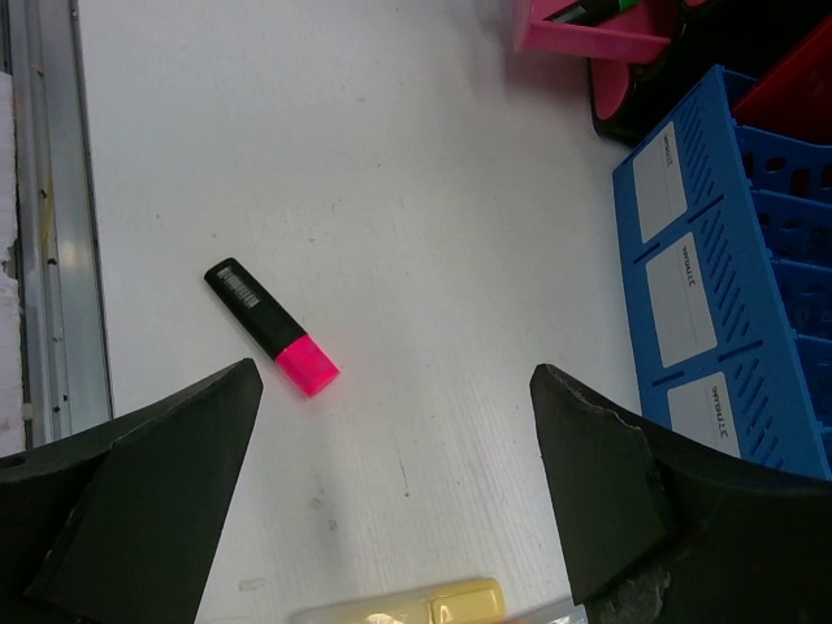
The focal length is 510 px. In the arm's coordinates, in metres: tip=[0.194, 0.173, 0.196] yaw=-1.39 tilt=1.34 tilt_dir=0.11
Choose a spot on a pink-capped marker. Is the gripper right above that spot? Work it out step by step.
Pink-capped marker: at (281, 337)
Where the gripper would land: (319, 469)
Gap right in the image: about -0.032 m
Gap up in the image: about 0.075 m
Image right, in the arm's axes = (cos(yaw), sin(yaw)) = (cos(-1.39), sin(-1.39)) = (0.180, -0.984)
Image up, in the arm's axes = (-sin(yaw), cos(yaw)) = (0.984, 0.180)
Move = gap right * image right + gap up * image up = -0.032 * (0.180, -0.984) + 0.075 * (0.984, 0.180) = (0.068, 0.045) m
Target = tip + move = (0.194, 0.173) + (0.068, 0.045) = (0.262, 0.218) m
Length of the move = sqrt(0.068^2 + 0.045^2) = 0.082 m
Lined up (within 0.02 m)? 0.082 >= 0.02, so no
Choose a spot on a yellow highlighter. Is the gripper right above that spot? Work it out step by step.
Yellow highlighter: at (472, 601)
Where the gripper would land: (319, 469)
Gap right in the image: about 0.091 m
Gap up in the image: about -0.070 m
Image right, in the arm's axes = (cos(yaw), sin(yaw)) = (cos(-1.39), sin(-1.39)) = (0.180, -0.984)
Image up, in the arm's axes = (-sin(yaw), cos(yaw)) = (0.984, 0.180)
Move = gap right * image right + gap up * image up = 0.091 * (0.180, -0.984) + (-0.070) * (0.984, 0.180) = (-0.053, -0.102) m
Target = tip + move = (0.194, 0.173) + (-0.053, -0.102) = (0.141, 0.071) m
Length of the move = sqrt((-0.053)^2 + (-0.102)^2) = 0.115 m
Lined up (within 0.02 m)? 0.115 >= 0.02, so no
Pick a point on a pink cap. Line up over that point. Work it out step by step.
Pink cap: at (302, 360)
Where the gripper would land: (319, 469)
Gap right in the image: about -0.018 m
Gap up in the image: about 0.061 m
Image right, in the arm's axes = (cos(yaw), sin(yaw)) = (cos(-1.39), sin(-1.39)) = (0.180, -0.984)
Image up, in the arm's axes = (-sin(yaw), cos(yaw)) = (0.984, 0.180)
Move = gap right * image right + gap up * image up = -0.018 * (0.180, -0.984) + 0.061 * (0.984, 0.180) = (0.057, 0.029) m
Target = tip + move = (0.194, 0.173) + (0.057, 0.029) = (0.251, 0.202) m
Length of the move = sqrt(0.057^2 + 0.029^2) = 0.064 m
Lined up to begin with (within 0.02 m)? 0.064 >= 0.02, so no
